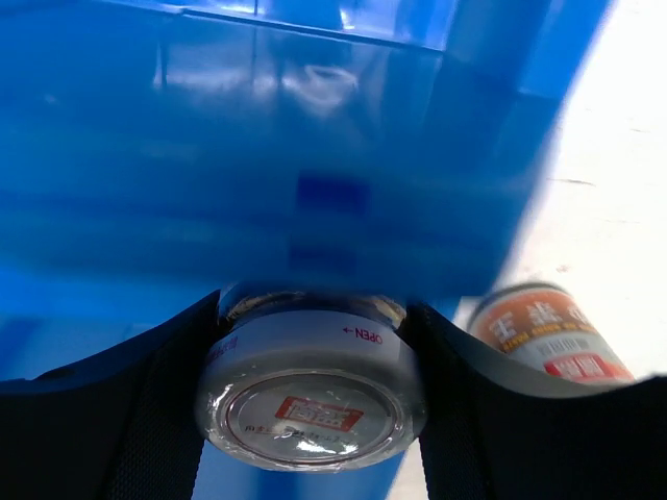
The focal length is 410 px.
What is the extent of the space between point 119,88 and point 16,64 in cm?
3.4

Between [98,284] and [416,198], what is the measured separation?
159mm

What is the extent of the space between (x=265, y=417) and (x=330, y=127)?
110 mm

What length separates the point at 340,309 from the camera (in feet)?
0.33

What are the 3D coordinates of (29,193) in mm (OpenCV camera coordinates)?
(-128, -26, 170)

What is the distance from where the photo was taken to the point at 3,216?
0.574 feet

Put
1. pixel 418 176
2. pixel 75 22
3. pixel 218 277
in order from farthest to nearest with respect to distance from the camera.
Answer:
1. pixel 218 277
2. pixel 418 176
3. pixel 75 22

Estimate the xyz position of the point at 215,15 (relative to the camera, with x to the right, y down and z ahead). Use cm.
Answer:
(-4.0, -8.1, 13.6)

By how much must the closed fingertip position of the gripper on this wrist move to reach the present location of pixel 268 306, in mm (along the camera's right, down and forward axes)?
(-10, -4, -48)

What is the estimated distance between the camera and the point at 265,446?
0.11 m

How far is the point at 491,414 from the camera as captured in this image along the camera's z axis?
69 millimetres

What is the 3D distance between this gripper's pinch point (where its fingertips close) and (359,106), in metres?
0.08

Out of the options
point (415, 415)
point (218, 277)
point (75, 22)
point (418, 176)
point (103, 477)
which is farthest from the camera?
point (218, 277)

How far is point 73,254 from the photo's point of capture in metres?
0.19

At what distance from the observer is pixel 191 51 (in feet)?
0.47

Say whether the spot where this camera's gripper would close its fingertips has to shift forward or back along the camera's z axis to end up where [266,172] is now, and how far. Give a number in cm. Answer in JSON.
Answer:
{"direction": "forward", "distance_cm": 2.1}

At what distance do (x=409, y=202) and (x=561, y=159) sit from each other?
2.68 inches

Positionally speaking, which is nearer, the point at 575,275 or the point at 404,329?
the point at 404,329

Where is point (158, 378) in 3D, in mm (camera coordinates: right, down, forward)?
(-40, 28, 92)

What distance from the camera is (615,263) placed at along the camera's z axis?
214 millimetres

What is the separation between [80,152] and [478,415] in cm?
16.9

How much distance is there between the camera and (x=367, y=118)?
16.0 centimetres

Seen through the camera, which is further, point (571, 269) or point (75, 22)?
point (571, 269)

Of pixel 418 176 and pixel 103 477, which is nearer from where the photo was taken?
pixel 103 477

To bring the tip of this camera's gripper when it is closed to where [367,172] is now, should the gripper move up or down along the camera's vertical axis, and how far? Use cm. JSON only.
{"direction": "up", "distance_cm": 5.2}

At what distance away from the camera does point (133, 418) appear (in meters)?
0.08

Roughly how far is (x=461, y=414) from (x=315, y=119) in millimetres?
118
